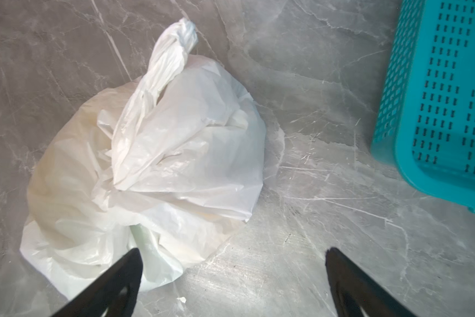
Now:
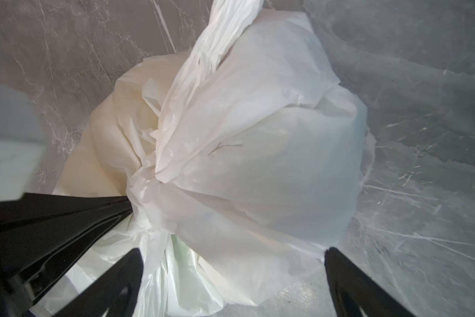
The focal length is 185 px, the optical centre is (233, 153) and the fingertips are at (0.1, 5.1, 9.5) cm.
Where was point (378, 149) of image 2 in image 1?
[286, 139]
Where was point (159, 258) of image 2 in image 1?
[123, 248]
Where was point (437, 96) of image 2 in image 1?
[319, 98]
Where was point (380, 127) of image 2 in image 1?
[286, 123]
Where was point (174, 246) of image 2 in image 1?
[135, 236]
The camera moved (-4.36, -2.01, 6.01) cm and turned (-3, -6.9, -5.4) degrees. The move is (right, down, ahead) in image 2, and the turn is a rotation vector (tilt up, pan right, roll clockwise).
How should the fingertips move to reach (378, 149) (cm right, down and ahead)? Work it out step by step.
Same point in image 1: (286, 139)
Lens distortion: small
Without the rotation = (286, 139) rotated by (3, 6.9, 5.4) degrees = (313, 135)
Parallax in x = 313 - 378 = -65 px
Pixels from centre = 313 - 233 = 80 px
Depth = (focal length × move right - pixels from centre × move ahead) / parallax = (185 × (-4.36) - 80 × 6.01) / (-65) = (-806.6 - 480.8) / (-65) = -1287.4 / (-65) = 19.8 cm
Right of the camera = (x - centre x) × depth / focal length = (378 - 233) × 19.8 / 185 = 15.5 cm
Down from the camera = (y - centre y) × depth / focal length = (149 - 153) × 19.8 / 185 = -0.4 cm
From the fingertips = (right, down, depth) - fingertips = (15.5, -0.4, 19.8) - (0.1, 5.1, 9.5) = (15.4, -5.5, 10.3) cm
Between the fingers? no
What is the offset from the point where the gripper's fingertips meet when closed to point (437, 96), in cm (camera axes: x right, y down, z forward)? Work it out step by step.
Same point in image 1: (319, 98)
Lens distortion: small
Without the rotation = (319, 98) rotated by (3, 6.9, 5.4) degrees = (355, 93)
Parallax in x = 355 - 437 = -82 px
Pixels from centre = 355 - 233 = 122 px
Depth = (focal length × move right - pixels from centre × move ahead) / parallax = (185 × (-4.36) - 122 × 6.01) / (-82) = (-806.6 - 733.22) / (-82) = -1539.82 / (-82) = 18.8 cm
Right of the camera ≈ 20.7 cm
Down from the camera ≈ -5.4 cm
From the fingertips = (right, down, depth) - fingertips = (20.7, -5.4, 18.8) - (0.1, 5.1, 9.5) = (20.6, -10.5, 9.3) cm
Between the fingers? no
